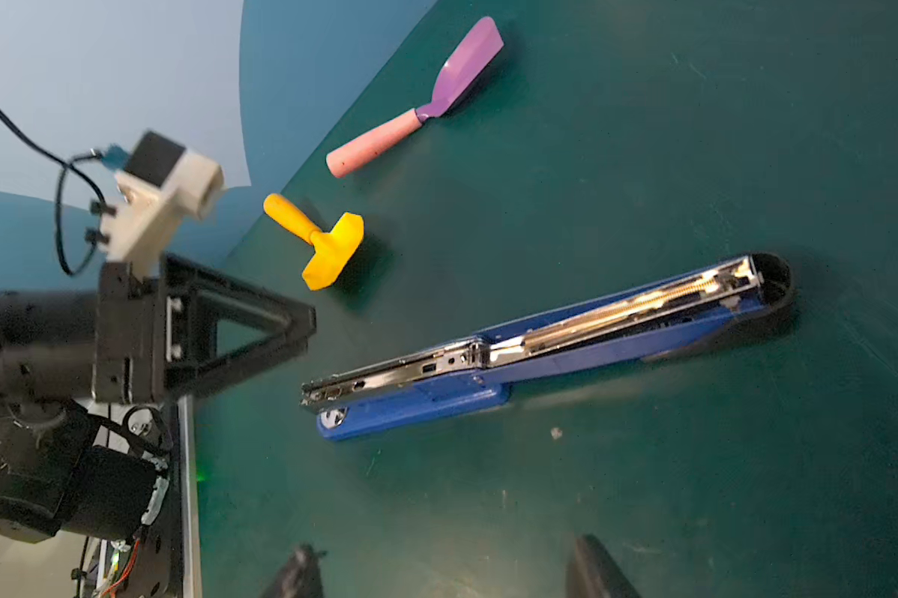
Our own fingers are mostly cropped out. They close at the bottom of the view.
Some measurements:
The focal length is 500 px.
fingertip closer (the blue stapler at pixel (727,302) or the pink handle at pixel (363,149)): blue stapler
